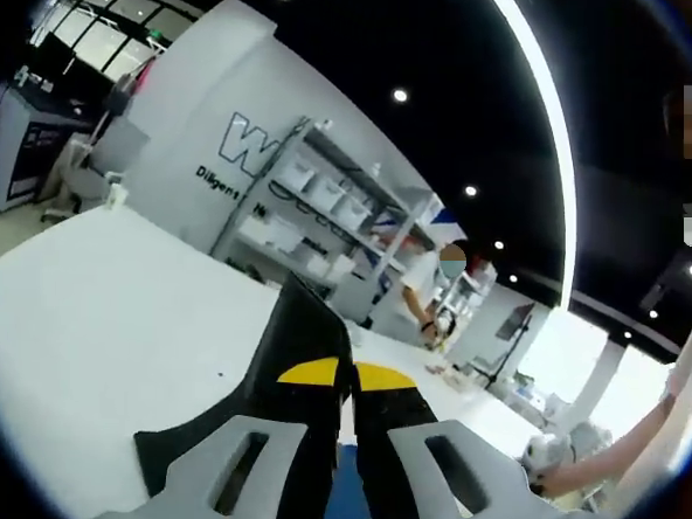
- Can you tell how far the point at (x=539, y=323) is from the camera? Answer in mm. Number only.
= 3951
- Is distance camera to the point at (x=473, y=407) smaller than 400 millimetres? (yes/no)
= No.
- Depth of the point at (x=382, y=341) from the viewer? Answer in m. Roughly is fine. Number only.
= 1.35
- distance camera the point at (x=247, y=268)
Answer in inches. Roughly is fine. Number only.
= 98
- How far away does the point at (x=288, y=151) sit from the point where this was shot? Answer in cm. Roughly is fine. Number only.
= 183
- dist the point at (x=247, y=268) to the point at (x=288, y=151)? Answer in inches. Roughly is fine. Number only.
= 51
